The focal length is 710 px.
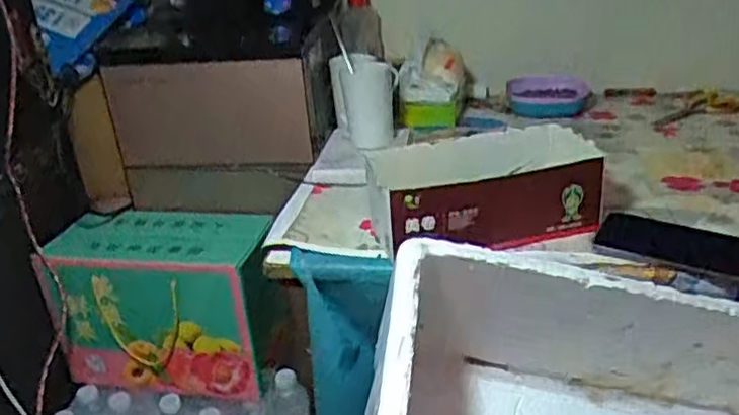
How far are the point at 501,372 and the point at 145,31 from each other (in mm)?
806

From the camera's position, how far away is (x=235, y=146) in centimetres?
108.1

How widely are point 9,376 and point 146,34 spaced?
0.584 m

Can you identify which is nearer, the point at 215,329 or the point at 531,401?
the point at 531,401

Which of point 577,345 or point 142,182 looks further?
point 142,182

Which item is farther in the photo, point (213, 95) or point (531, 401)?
point (213, 95)

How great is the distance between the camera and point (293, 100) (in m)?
0.988

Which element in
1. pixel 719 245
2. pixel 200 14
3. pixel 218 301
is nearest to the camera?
pixel 719 245

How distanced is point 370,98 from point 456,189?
1.162 ft

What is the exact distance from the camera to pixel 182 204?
1.127 meters

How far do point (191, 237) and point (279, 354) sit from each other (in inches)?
10.13

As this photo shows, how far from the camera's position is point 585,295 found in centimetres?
70.0

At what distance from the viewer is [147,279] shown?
98.2 centimetres

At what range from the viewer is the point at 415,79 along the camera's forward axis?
1085 mm

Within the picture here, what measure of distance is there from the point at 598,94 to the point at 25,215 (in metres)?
0.921

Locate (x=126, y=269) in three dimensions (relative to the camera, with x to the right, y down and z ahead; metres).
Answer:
(-0.338, 0.086, 0.979)

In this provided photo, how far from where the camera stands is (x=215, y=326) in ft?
3.291

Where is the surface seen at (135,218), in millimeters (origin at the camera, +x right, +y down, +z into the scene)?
(-354, 16, 1064)

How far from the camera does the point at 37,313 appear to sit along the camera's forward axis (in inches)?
39.29

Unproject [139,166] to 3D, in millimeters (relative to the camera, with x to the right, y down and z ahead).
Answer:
(-361, -64, 1104)

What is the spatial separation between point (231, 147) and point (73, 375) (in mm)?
427

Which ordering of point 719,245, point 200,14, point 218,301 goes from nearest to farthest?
point 719,245
point 218,301
point 200,14

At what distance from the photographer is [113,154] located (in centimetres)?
111.8
